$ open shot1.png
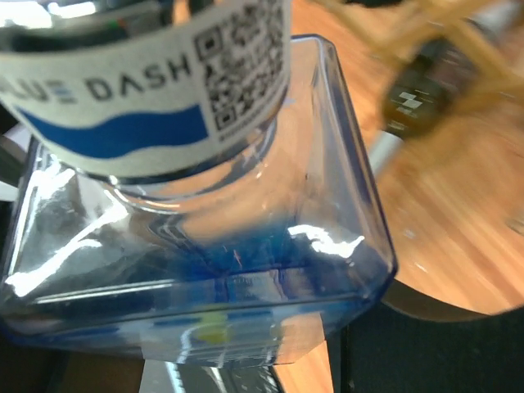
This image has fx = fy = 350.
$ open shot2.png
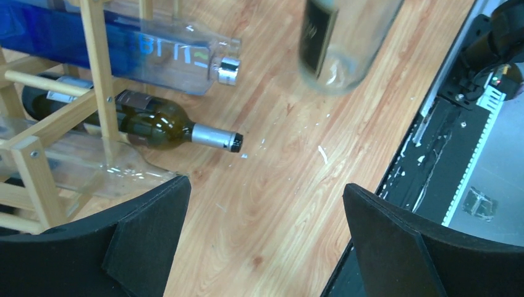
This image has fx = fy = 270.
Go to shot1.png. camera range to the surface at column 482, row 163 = 0.422 metres
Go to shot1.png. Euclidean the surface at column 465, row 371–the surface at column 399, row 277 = 0.394 metres
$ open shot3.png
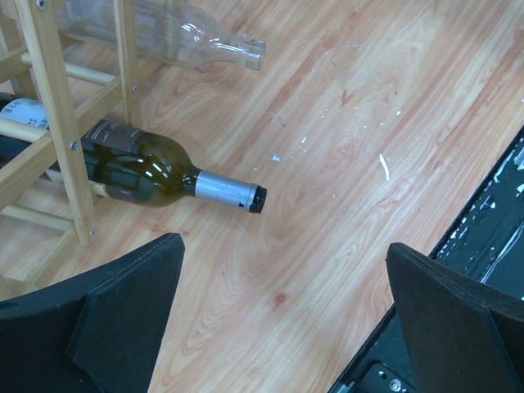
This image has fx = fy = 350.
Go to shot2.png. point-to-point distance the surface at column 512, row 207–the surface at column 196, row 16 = 0.670 metres
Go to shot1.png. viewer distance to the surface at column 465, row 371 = 0.048 metres
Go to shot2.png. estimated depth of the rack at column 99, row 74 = 0.275 metres
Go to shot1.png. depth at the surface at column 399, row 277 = 0.413 metres
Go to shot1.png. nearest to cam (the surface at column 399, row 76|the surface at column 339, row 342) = the surface at column 339, row 342
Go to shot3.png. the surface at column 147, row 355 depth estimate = 0.116 metres
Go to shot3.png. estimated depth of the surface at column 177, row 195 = 0.355 metres
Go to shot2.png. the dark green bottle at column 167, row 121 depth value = 0.354 metres
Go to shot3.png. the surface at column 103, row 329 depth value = 0.089 metres
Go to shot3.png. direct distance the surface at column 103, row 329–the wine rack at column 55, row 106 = 0.222 metres
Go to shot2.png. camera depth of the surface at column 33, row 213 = 0.297 metres
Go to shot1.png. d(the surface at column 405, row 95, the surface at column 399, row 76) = 0.031 metres
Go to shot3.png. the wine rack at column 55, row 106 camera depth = 0.258 metres
